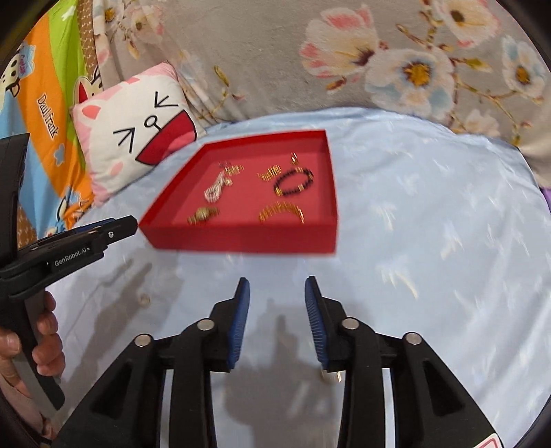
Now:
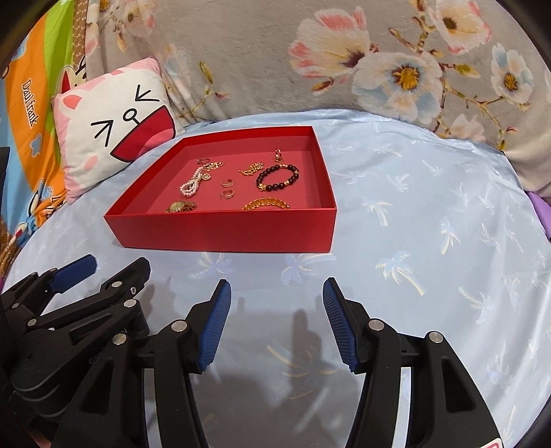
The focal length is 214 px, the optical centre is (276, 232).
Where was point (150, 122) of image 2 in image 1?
[171, 127]
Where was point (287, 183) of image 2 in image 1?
[301, 188]
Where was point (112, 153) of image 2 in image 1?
[137, 159]
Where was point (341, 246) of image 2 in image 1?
[346, 249]
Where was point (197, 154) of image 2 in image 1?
[218, 158]
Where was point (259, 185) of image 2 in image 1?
[276, 190]
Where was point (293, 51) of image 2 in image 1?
[304, 52]
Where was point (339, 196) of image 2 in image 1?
[347, 201]
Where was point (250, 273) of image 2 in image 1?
[266, 273]
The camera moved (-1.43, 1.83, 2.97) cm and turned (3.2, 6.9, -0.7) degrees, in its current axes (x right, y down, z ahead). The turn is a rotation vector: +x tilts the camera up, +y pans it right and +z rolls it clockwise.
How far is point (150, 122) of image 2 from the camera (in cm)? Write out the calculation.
In image 1: (171, 127)
Lens distortion: too large to triangulate
Depth ~ 40.8 cm
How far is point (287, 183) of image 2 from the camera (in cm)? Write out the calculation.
In image 1: (301, 188)
Lens distortion: small
Corrected for the turn = (301, 188) rotated by (-3.2, -6.9, 0.7) degrees = (275, 201)
Parallax in y = 201 - 183 = 18 px
Pixels from centre = 201 - 232 = -31 px
Depth = (focal length * move down - pixels from centre * move ahead) / parallax = (214 * 1.83 - (-31) * 2.97) / 18 = (391.62 - (-92.07)) / 18 = 483.69 / 18 = 26.9 cm
